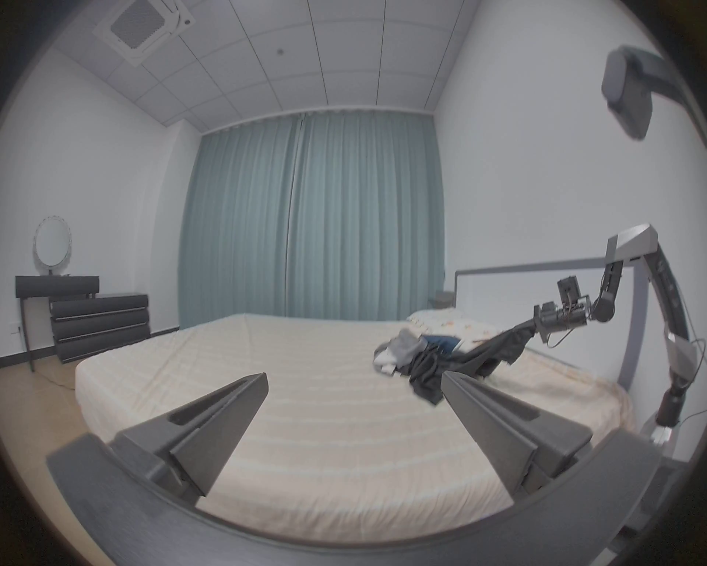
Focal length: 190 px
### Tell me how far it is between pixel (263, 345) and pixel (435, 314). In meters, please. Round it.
1.21

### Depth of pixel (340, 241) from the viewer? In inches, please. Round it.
77

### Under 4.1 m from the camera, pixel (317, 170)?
yes

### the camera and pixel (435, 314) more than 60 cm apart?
yes

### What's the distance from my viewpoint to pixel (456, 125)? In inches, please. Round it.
55

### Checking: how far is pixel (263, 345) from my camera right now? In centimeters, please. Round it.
92

